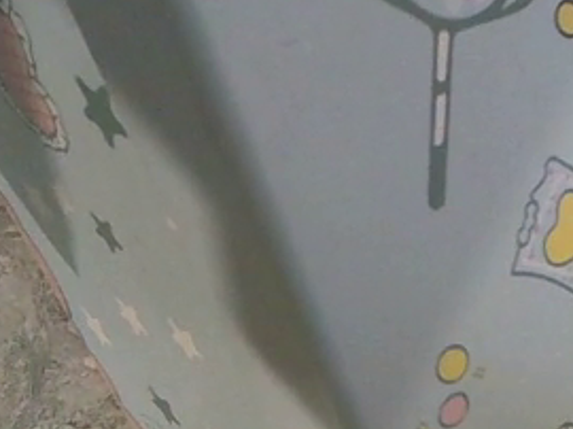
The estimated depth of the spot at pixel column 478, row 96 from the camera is 6 cm.
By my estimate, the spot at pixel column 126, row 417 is 14 cm from the camera.
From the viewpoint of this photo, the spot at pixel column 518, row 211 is 7 cm away.
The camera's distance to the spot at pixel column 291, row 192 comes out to 6 cm.
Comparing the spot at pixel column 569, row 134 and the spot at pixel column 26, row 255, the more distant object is the spot at pixel column 26, row 255.
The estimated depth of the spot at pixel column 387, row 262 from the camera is 6 cm.
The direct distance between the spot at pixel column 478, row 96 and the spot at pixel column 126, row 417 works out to 10 cm.
